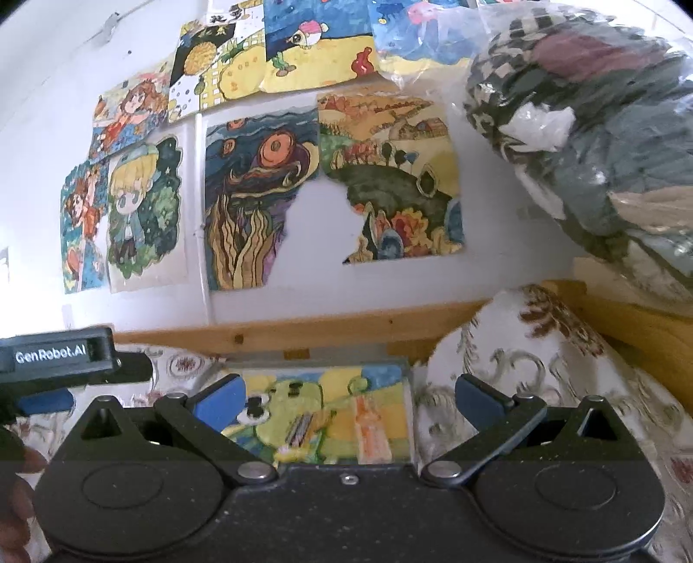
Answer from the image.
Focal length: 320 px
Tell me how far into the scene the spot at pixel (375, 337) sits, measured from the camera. 0.563 meters
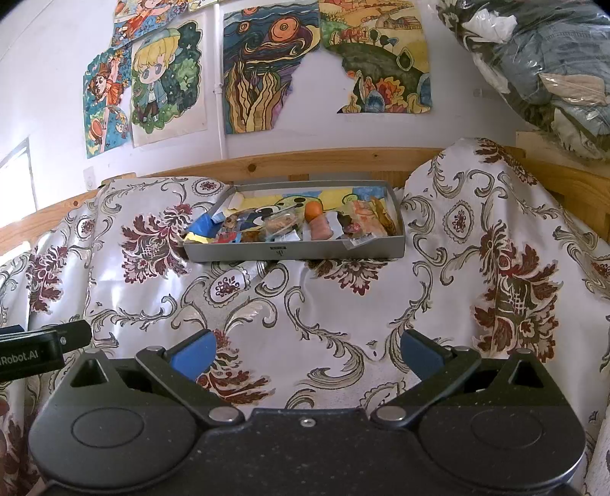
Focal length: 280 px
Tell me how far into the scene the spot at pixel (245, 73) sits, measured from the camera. 0.596 meters
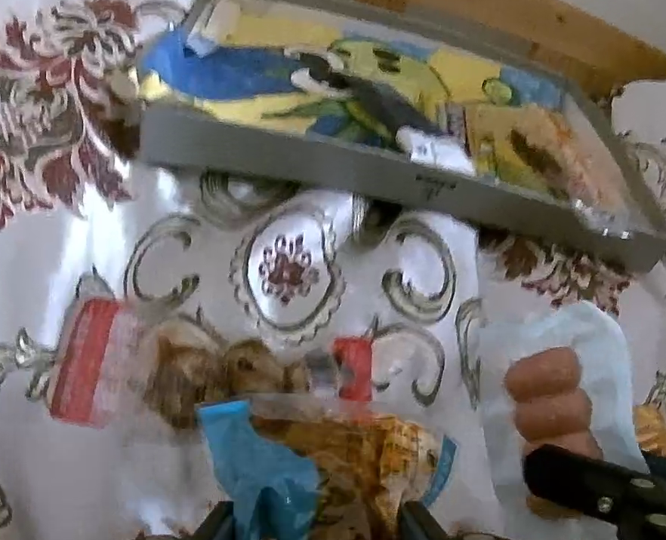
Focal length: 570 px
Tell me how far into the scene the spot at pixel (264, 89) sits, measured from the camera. 0.386 meters
